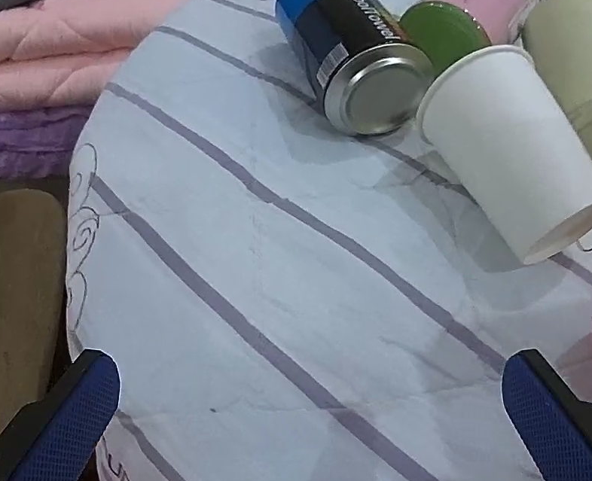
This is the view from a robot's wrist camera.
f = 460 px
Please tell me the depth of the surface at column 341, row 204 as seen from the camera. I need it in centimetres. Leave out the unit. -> 22.5
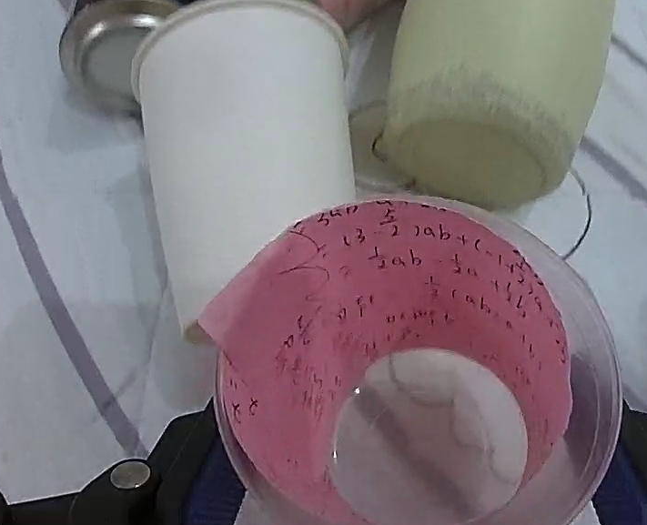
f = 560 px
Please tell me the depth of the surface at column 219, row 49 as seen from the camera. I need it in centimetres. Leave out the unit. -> 14.4
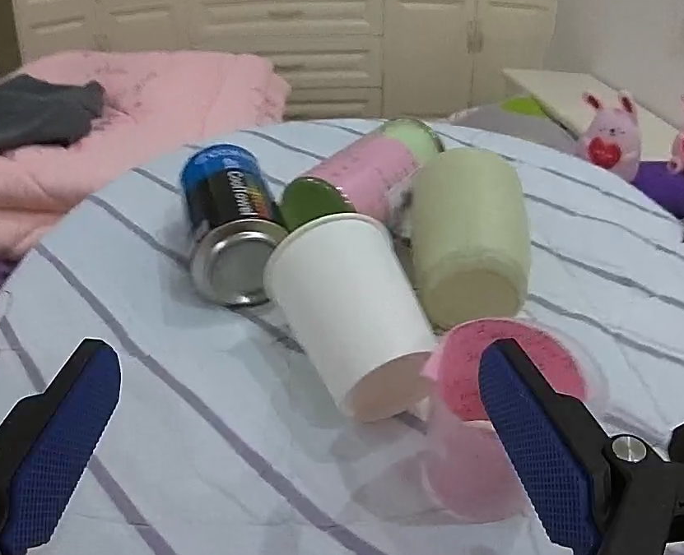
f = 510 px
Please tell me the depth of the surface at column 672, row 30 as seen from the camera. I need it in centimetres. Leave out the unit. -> 117.1
